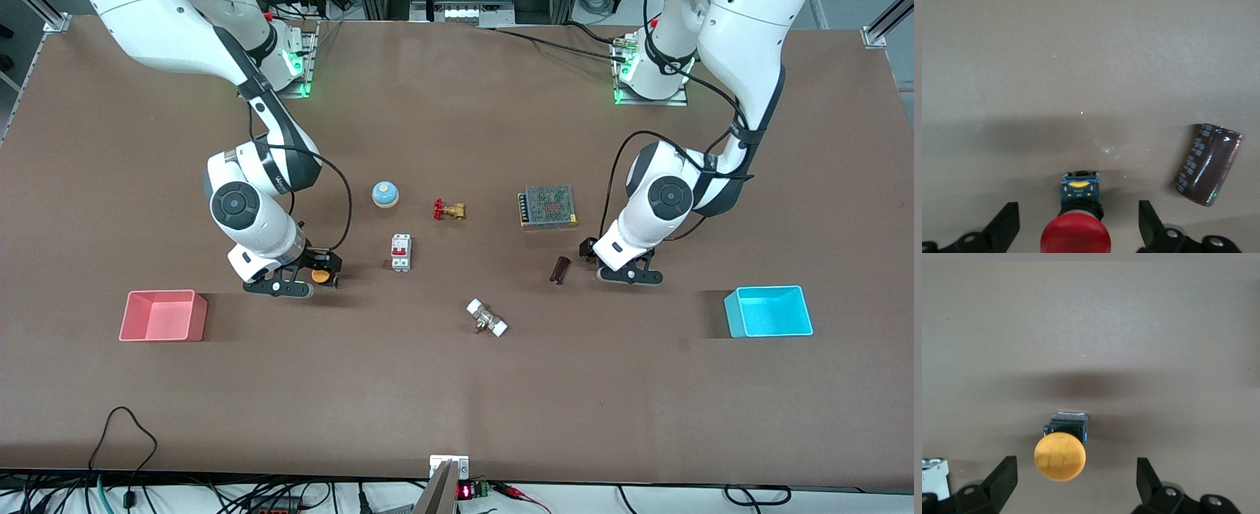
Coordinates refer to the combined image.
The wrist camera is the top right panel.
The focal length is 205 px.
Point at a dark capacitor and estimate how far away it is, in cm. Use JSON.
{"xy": [1208, 163], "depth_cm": 16.1}
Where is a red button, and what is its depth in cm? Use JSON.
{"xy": [1075, 240], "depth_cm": 10.7}
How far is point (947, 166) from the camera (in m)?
0.182
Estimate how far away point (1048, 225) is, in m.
0.112
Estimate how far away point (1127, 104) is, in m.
0.175
